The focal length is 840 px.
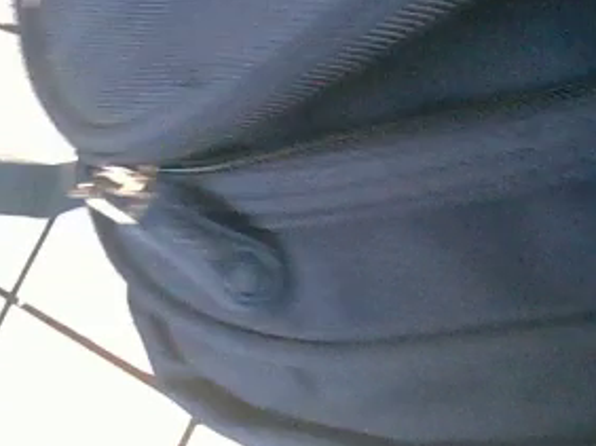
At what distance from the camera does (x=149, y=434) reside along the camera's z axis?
281 millimetres

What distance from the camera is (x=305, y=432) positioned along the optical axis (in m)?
0.174

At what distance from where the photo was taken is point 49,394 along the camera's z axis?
0.306 m

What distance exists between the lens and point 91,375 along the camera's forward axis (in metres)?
0.300

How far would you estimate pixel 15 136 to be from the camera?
0.356 meters

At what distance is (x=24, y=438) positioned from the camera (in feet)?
0.999

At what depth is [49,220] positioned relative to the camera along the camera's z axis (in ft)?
1.088

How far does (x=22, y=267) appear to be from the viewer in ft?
1.084

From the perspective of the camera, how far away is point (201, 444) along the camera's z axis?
0.271 m
